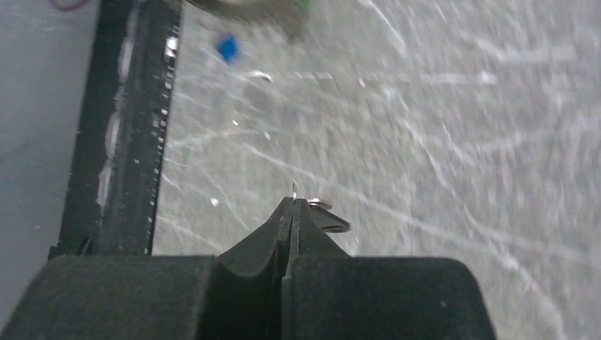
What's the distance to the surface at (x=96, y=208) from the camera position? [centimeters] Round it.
38 cm

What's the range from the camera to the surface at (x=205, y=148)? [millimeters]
398 mm

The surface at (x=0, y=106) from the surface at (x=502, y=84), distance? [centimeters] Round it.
67 cm

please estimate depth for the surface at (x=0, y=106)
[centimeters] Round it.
42 cm

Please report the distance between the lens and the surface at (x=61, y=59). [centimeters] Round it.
42 cm

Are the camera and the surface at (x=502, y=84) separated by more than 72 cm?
nope

